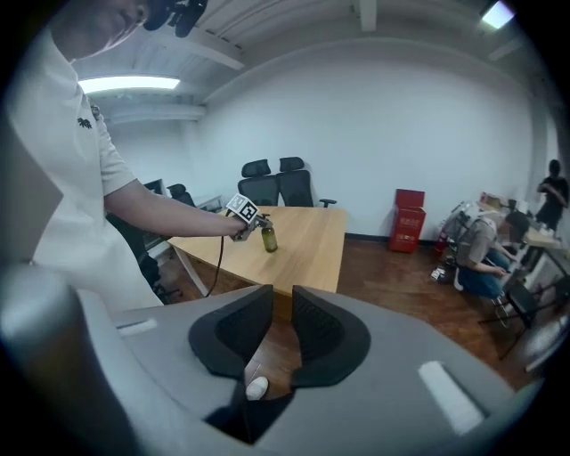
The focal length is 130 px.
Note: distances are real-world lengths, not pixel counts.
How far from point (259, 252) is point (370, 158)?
1.324 metres

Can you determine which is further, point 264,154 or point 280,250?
point 264,154

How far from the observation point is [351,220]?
1.459 metres

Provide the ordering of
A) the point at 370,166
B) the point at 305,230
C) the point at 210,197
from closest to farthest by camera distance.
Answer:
the point at 305,230 → the point at 370,166 → the point at 210,197

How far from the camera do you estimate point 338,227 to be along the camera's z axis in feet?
2.190

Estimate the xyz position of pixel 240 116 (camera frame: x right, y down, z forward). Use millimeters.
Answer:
(-586, -1396, 1377)

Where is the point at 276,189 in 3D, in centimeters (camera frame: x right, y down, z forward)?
(-8.7, -33.1, 117.6)

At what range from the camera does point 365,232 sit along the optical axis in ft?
4.746

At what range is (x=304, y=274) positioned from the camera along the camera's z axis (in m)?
0.415

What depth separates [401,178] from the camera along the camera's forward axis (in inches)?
40.99

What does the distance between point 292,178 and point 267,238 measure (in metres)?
0.995

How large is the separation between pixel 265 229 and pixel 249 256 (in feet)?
0.432

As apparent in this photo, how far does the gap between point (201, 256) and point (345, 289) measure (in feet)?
3.289

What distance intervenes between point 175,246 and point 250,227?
55.4 centimetres

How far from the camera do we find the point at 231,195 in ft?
6.553

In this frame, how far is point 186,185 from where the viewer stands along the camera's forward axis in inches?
76.09

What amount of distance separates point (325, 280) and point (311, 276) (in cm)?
4.6

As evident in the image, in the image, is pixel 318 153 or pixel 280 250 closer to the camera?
pixel 280 250

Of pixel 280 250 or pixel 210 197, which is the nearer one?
pixel 280 250

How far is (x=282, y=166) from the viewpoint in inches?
49.63

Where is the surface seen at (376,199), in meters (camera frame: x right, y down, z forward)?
(0.946, -0.286, 1.250)

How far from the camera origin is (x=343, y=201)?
140.7cm

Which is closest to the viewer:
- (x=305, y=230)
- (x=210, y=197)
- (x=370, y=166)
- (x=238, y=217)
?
(x=238, y=217)
